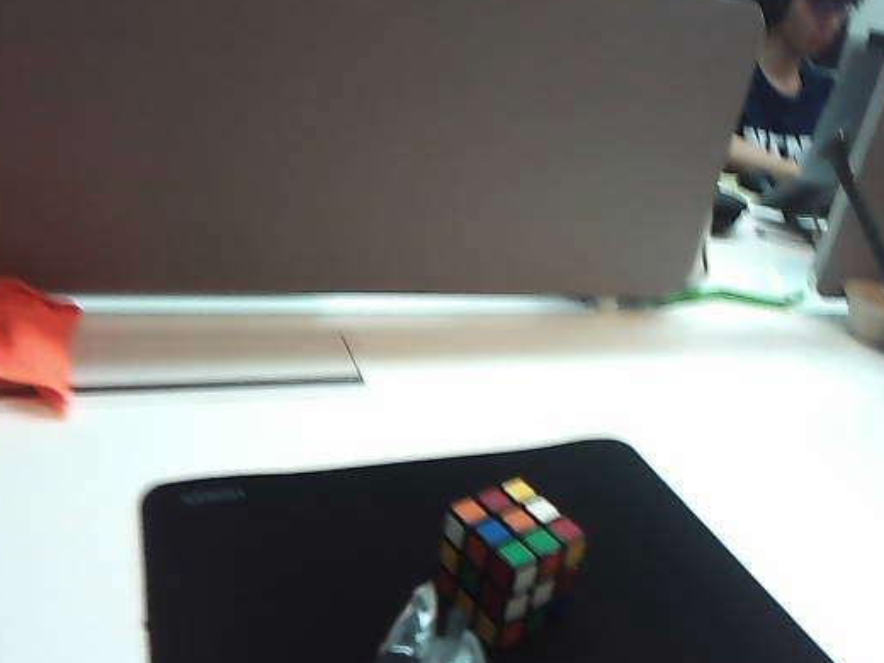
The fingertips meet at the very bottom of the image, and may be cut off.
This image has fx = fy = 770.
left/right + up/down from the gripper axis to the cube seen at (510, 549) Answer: Shift 1 cm right and 22 cm down.
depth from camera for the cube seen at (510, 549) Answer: Depth: 40 cm.
